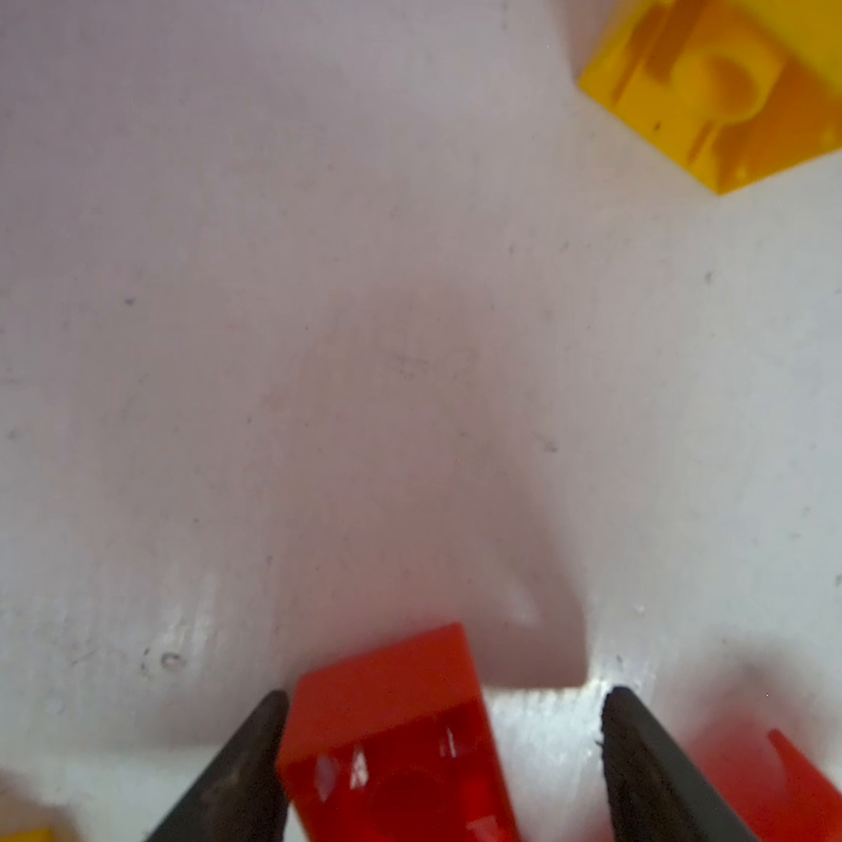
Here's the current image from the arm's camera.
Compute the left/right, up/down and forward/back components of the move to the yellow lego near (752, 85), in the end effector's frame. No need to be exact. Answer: right by 4 centimetres, up by 10 centimetres and forward by 2 centimetres
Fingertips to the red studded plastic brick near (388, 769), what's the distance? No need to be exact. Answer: 2 centimetres
